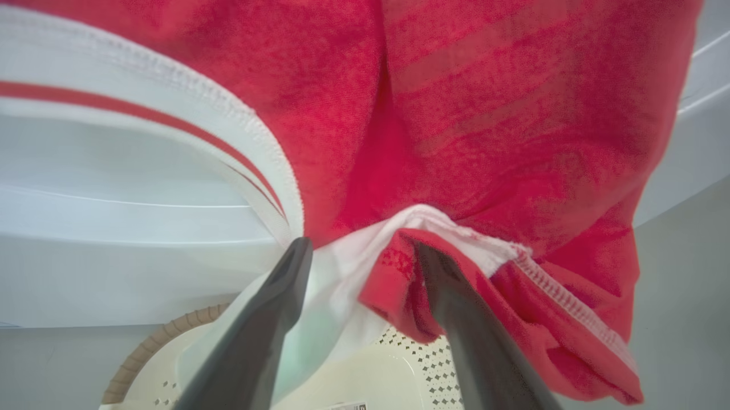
How far is the spot at (x=662, y=375) beyond the spot at (x=421, y=369) as seen from the camera? Report lengths in mm. Number only.
Answer: 162
Find the distance between the spot at (x=421, y=369) and the spot at (x=662, y=375). Report lengths in mm. Number only.
Answer: 516
